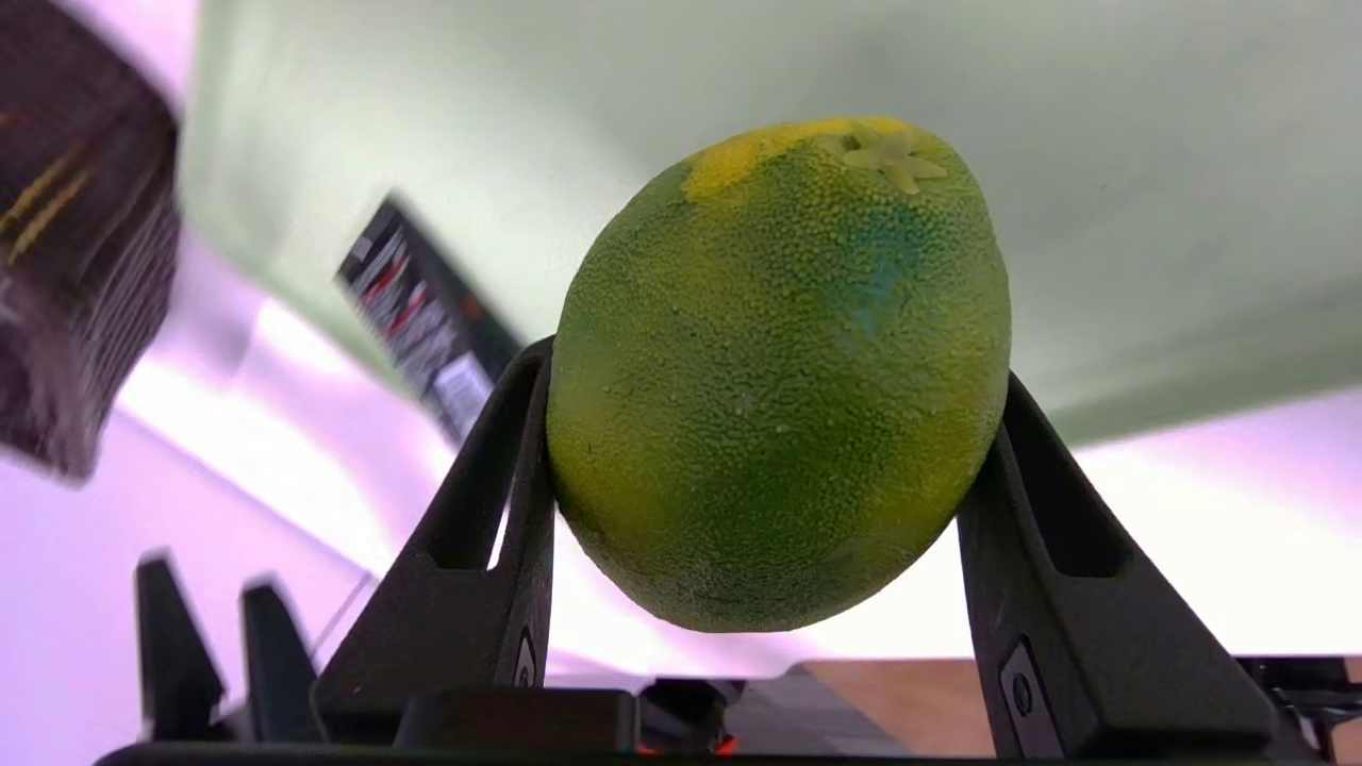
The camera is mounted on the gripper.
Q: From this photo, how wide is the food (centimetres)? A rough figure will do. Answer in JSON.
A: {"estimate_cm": 6}
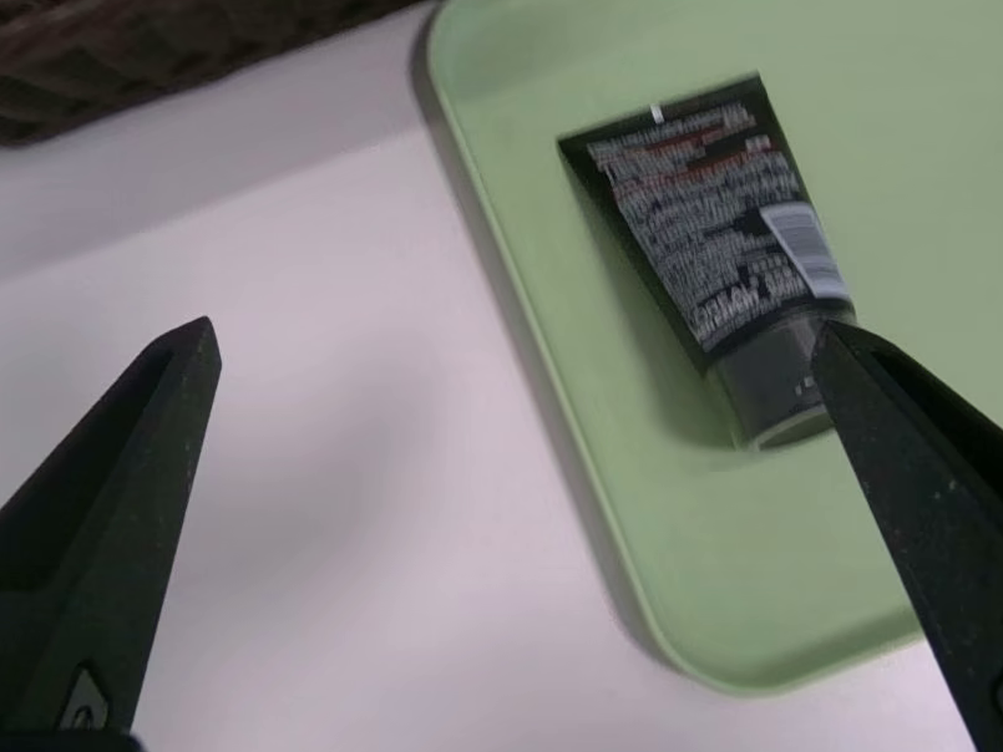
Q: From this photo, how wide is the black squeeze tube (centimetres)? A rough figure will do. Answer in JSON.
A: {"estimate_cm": 5}
